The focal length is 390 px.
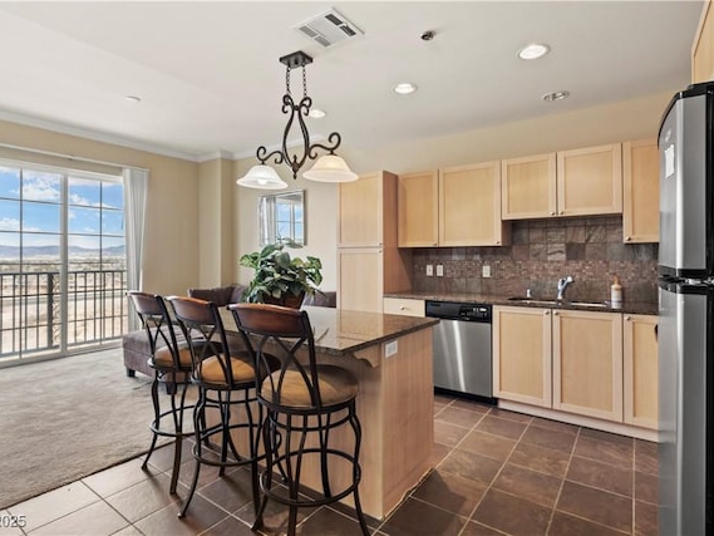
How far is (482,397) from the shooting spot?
3467 mm

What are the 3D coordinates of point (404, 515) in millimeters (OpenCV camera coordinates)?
(239, 1240, 1947)

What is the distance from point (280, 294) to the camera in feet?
7.49

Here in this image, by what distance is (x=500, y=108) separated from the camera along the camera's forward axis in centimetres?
360

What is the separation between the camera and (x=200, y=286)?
6289 mm

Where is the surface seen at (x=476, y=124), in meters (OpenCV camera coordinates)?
(1.23, -1.48, 4.01)

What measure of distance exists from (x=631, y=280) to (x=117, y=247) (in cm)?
614

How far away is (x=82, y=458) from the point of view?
2.48m

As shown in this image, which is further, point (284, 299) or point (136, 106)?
point (136, 106)

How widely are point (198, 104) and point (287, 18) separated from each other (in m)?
2.14

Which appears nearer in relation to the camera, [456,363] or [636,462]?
[636,462]

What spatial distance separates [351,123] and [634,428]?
3618mm

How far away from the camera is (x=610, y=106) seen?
344 cm

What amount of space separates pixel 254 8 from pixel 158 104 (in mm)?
2352

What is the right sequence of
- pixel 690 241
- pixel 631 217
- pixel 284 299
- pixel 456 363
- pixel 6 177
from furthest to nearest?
pixel 6 177, pixel 456 363, pixel 631 217, pixel 284 299, pixel 690 241

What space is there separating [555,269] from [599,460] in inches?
67.3

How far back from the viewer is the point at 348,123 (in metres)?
4.07

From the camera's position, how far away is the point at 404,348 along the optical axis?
2.06 m

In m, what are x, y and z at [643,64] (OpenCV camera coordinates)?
(2.06, -1.46, 2.79)

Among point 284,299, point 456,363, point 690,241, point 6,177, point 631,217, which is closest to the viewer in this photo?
point 690,241

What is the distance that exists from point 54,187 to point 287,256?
4.32 meters

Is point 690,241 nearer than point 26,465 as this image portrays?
Yes

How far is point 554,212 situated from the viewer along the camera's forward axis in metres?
3.32
